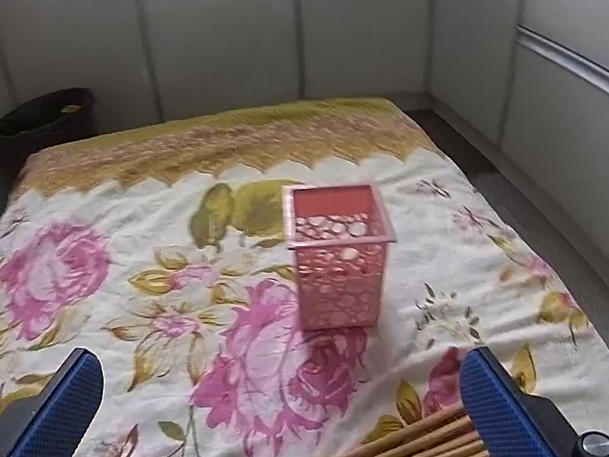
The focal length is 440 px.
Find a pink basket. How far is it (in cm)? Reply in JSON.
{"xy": [333, 282], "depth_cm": 33.3}
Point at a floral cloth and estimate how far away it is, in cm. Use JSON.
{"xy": [162, 272], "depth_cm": 43.4}
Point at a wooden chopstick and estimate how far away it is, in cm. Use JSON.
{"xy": [448, 414], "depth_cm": 29.1}
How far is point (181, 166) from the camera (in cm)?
57.3
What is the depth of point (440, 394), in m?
0.309
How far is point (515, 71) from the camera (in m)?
0.853
